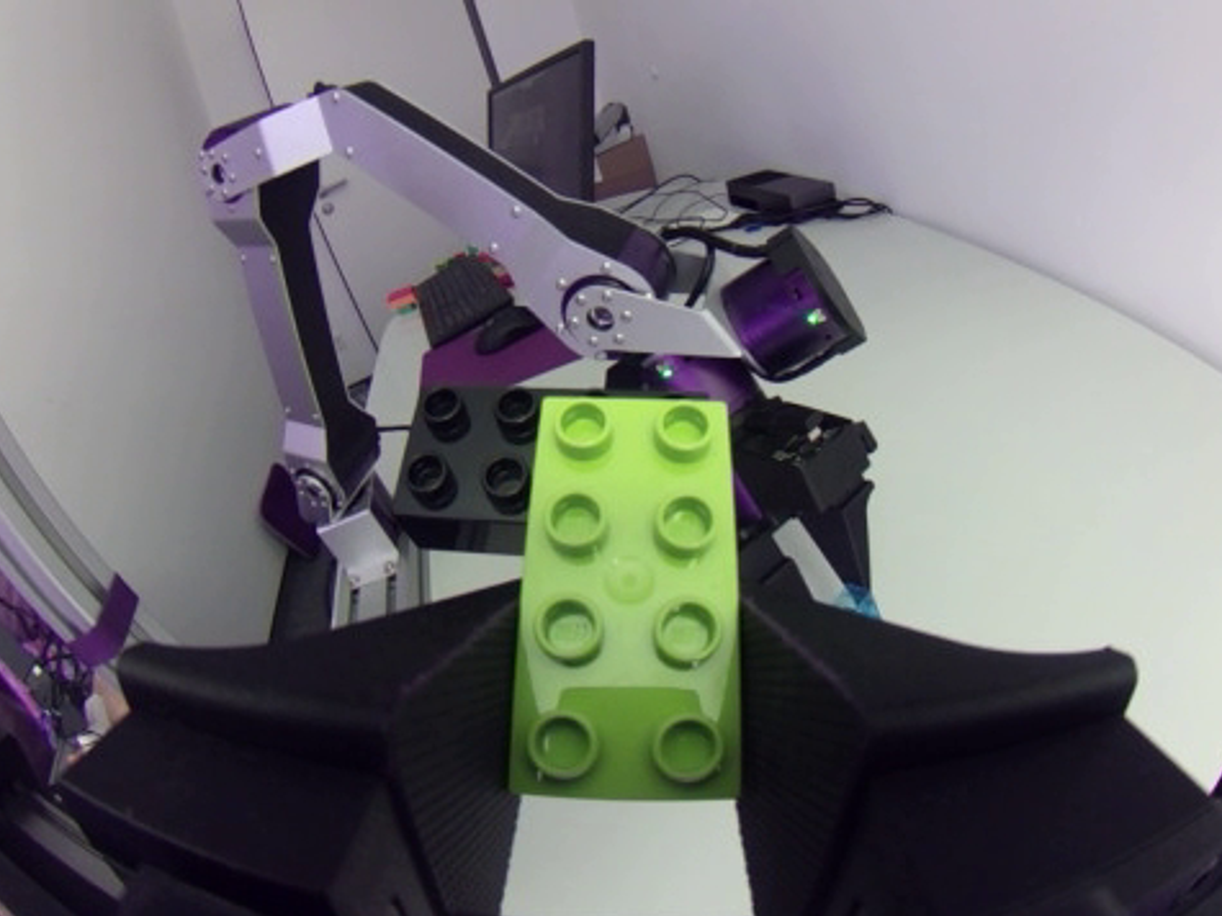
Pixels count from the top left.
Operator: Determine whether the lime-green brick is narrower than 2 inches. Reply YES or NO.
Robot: YES
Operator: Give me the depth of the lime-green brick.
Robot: I'd estimate 3.6 inches.
